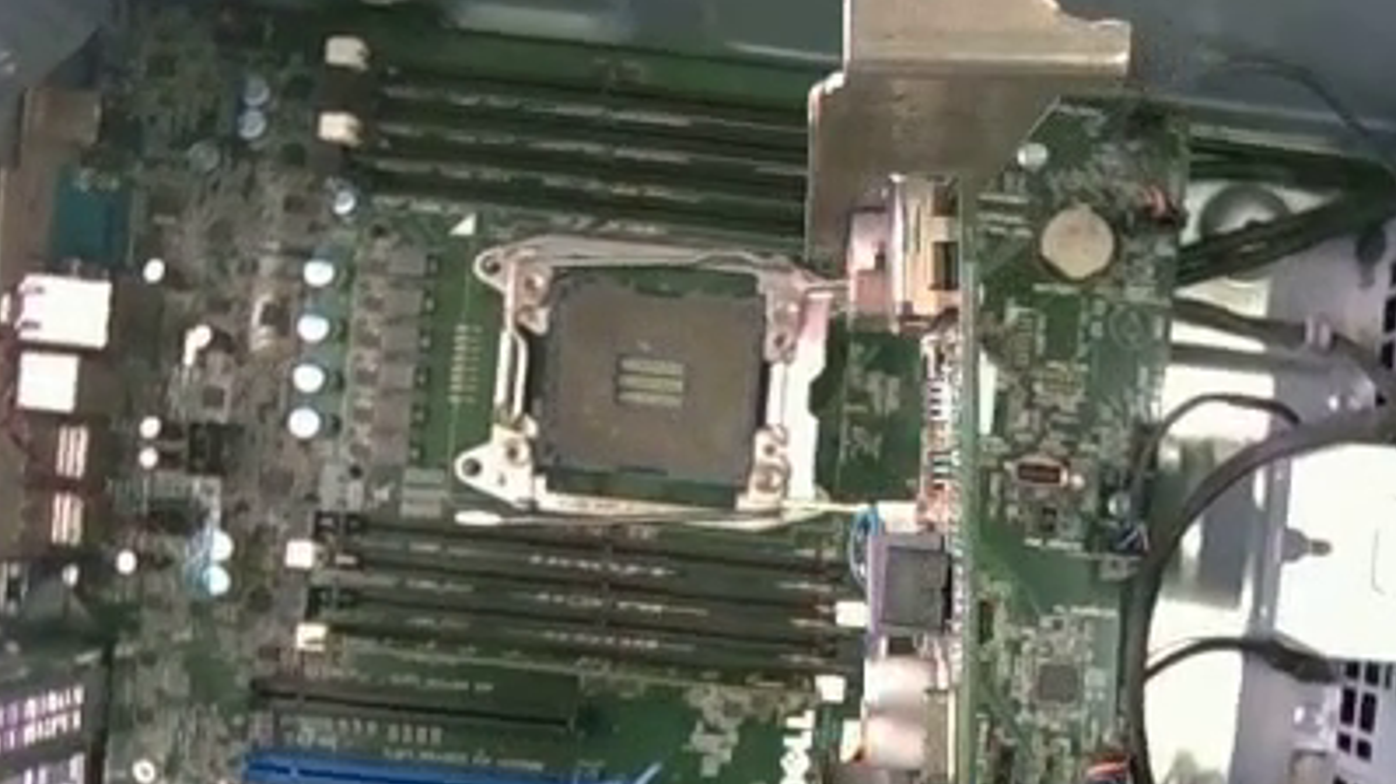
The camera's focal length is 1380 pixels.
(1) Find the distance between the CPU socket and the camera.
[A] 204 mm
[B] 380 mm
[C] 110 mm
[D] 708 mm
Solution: B
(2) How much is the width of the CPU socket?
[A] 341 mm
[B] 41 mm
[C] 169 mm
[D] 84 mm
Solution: D
